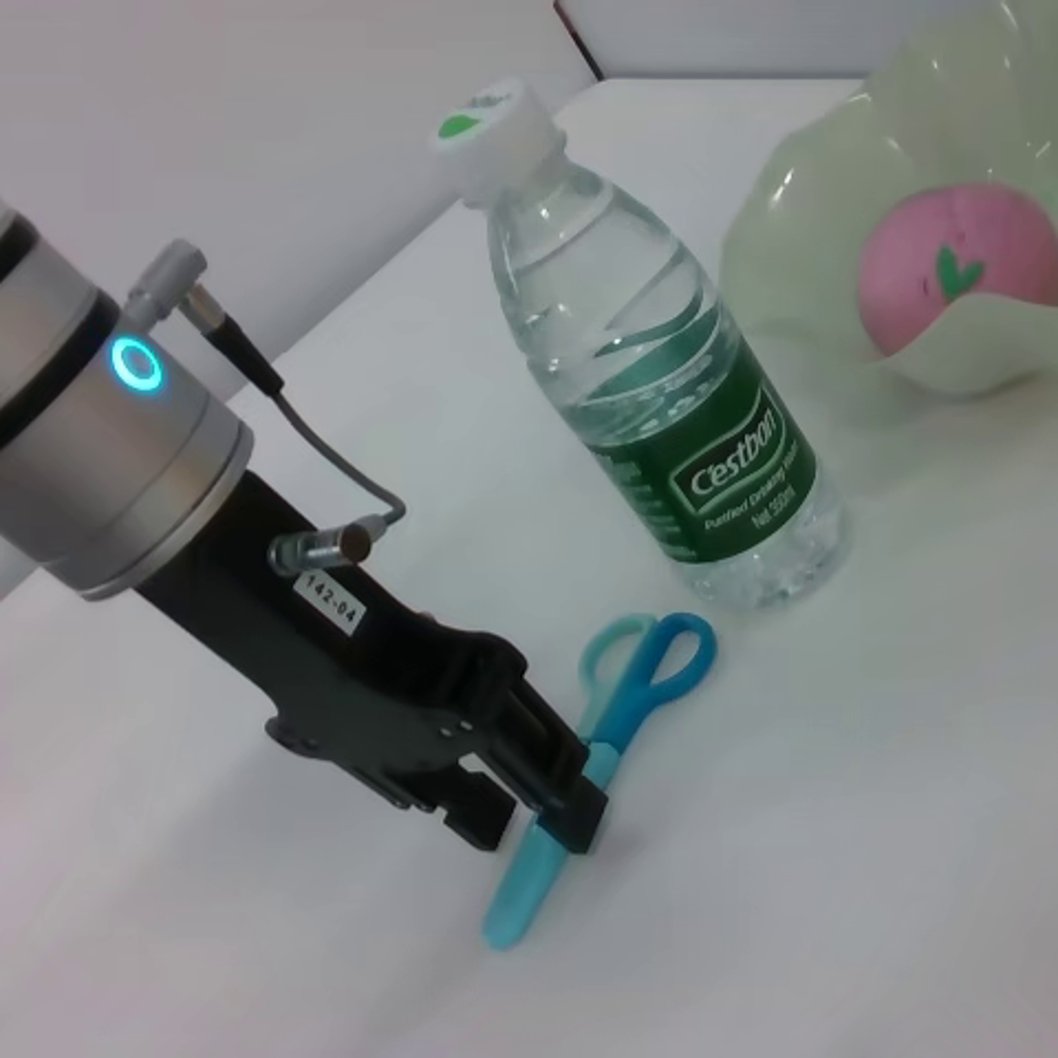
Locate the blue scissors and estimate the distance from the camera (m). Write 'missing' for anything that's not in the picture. (607,710), 0.42 meters
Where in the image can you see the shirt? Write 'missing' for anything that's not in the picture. missing
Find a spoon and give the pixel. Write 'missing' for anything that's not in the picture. missing
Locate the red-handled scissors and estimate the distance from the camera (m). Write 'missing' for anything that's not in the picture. missing
